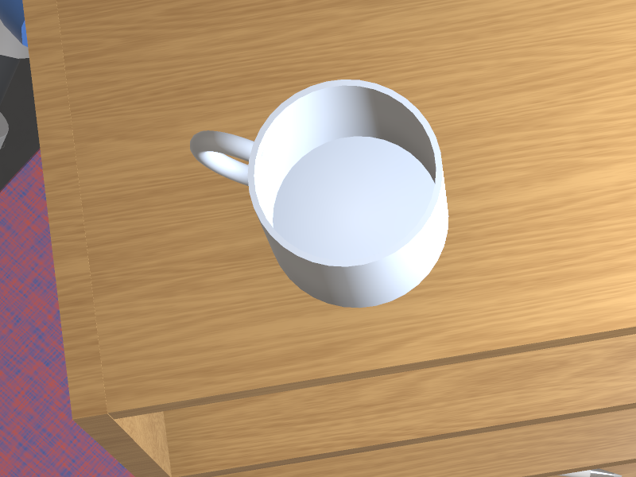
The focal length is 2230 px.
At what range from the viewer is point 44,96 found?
1135 millimetres

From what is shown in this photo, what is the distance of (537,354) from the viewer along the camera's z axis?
128.7 centimetres

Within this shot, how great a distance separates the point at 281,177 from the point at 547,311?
146mm

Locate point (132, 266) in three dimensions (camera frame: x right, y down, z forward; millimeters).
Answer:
(-92, 14, 1108)

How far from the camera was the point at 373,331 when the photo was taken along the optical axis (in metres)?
1.088

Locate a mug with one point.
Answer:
[343,190]

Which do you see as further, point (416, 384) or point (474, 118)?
point (416, 384)

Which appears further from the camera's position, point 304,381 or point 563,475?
point 563,475

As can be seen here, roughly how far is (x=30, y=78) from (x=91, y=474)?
1.143 meters

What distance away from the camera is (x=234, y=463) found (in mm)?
1287

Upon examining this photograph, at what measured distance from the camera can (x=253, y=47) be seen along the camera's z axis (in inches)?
44.57

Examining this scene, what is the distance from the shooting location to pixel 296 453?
1.285 meters

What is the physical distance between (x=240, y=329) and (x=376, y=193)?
0.311 feet

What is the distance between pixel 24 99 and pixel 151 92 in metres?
1.681

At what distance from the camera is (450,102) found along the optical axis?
111.5 centimetres

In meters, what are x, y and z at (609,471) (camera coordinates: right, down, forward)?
(0.219, 0.175, 1.678)

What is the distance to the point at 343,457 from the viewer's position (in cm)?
149.1

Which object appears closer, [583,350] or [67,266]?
[67,266]
